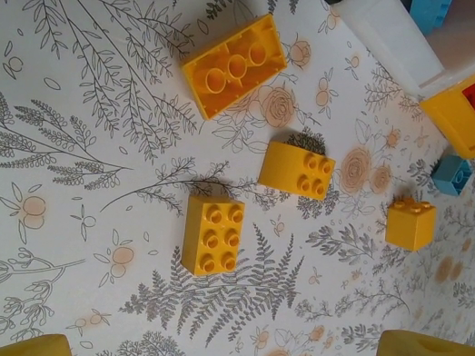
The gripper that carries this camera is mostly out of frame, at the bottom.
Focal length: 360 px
Prompt: How far should I advance the hand so its fingertips are level with the yellow brick at (x=212, y=217)?
a) 20.7 centimeters
b) 12.7 centimeters
Response: b

Prompt: how much left or right till im lined up with the yellow brick at (x=212, y=217)
Answer in cm.
Response: 0.5 centimeters left

